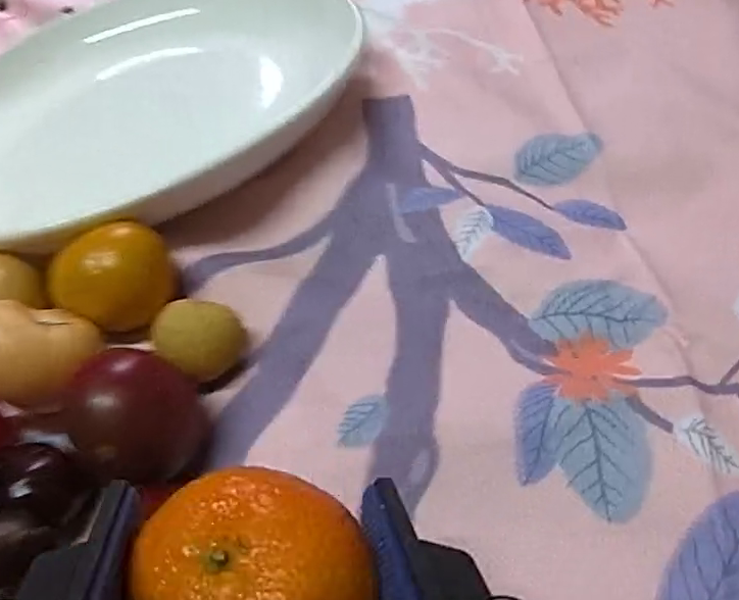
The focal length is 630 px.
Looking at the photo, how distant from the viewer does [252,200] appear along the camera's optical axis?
0.808 ft

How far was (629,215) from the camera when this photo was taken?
0.717 feet

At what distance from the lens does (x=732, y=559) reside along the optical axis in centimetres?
12.9

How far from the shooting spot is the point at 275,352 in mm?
196

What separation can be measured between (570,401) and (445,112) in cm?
15.6

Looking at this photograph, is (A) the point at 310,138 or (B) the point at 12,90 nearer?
(A) the point at 310,138

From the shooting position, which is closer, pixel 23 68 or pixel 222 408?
pixel 222 408

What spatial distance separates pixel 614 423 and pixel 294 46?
0.255 m

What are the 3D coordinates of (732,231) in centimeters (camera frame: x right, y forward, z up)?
(13.6, 20.5, 2.7)

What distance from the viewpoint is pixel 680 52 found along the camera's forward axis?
0.290 meters

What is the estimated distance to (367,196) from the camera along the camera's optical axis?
241 mm

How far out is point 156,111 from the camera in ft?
0.993

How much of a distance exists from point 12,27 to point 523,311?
537mm

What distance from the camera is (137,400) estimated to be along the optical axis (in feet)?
0.489

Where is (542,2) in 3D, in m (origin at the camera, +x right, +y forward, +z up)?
(0.111, 0.342, 0.179)

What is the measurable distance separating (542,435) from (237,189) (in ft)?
0.517

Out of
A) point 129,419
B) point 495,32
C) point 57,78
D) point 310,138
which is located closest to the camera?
point 129,419

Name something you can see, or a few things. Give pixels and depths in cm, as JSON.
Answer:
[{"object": "lone orange", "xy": [253, 590], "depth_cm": 8.5}, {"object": "bench", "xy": [722, 158], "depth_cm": 23.3}, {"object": "white plate", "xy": [21, 202], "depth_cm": 26.5}]
